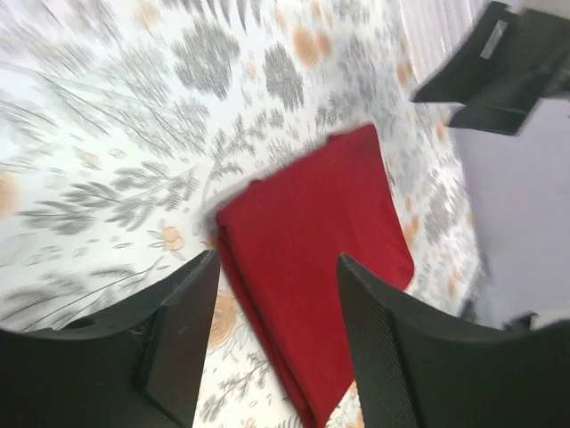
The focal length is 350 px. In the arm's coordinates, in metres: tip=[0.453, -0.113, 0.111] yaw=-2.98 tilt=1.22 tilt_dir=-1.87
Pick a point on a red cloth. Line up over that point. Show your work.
Red cloth: pixel (325, 207)
Where the gripper would land: (140, 258)
Error right in the picture ≈ 0.169 m
Error up in the picture ≈ 0.050 m
Picture right, in the arm's axes = (cos(yaw), sin(yaw)) = (cos(-2.98), sin(-2.98)) = (-0.987, -0.161)
Picture up, in the arm's axes = (-sin(yaw), cos(yaw)) = (0.161, -0.987)
Move = error right · picture right + error up · picture up = 0.169 · (-0.987, -0.161) + 0.050 · (0.161, -0.987) = (-0.159, -0.077) m
Target = tip + move = (0.453, -0.113) + (-0.159, -0.077) = (0.294, -0.190) m
Distance to move = √((-0.159)² + (-0.077)²) = 0.177 m
Lined up before moving (within 0.02 m)? 0.177 ≥ 0.02, so no
